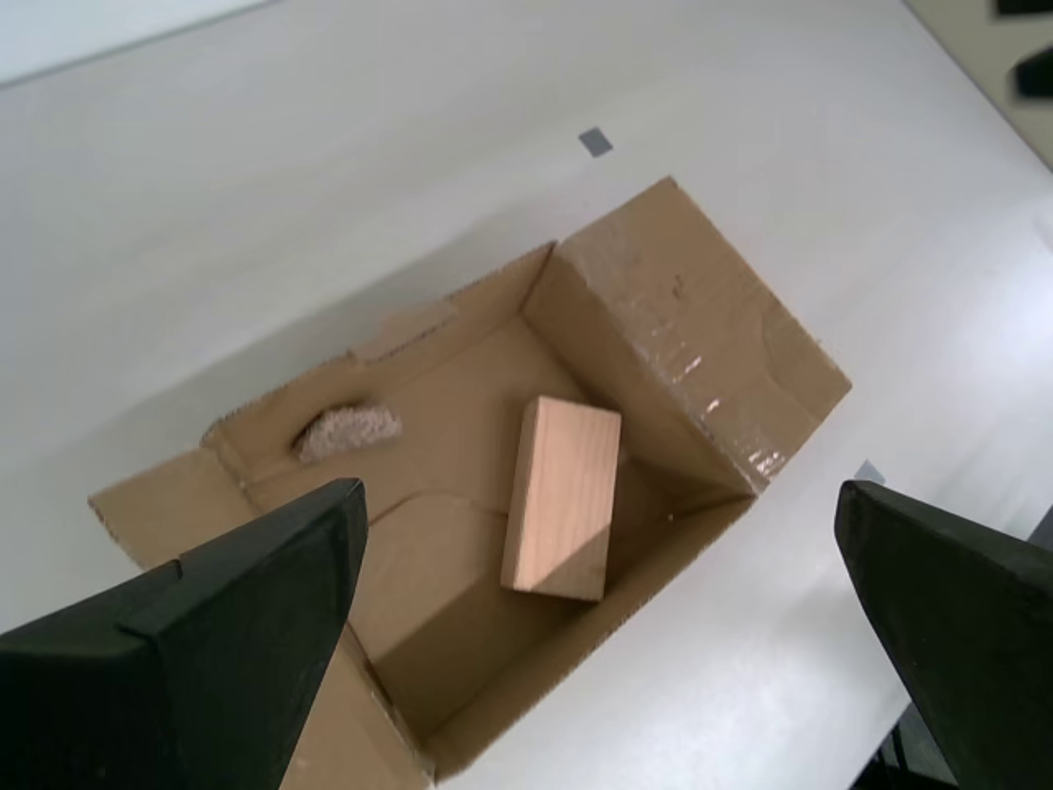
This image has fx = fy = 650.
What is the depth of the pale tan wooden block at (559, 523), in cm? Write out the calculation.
Actual span ≈ 12.4 cm
Opposite edges: (551, 593), (574, 404)
Span in the image = √((574 - 551)² + (593 - 404)²) = 190 px
Distance = focal length × actual span / span in the image = 650 × 12.4 / 190 = 42.4 cm
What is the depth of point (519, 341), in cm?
49.2
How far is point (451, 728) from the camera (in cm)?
36.5
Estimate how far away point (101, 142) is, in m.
0.46
